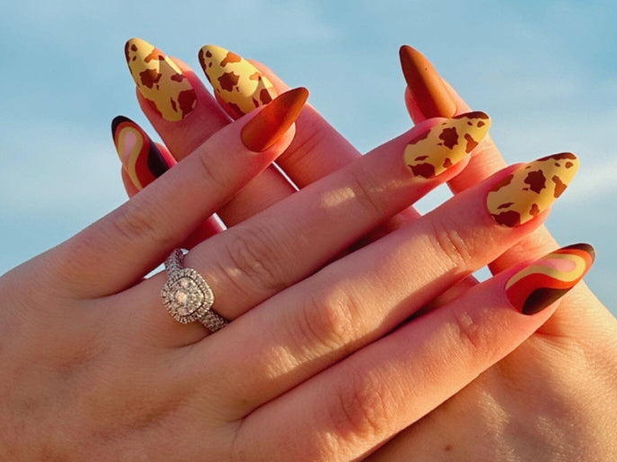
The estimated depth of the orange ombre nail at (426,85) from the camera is 279 mm.
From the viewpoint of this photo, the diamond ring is 276 mm away.
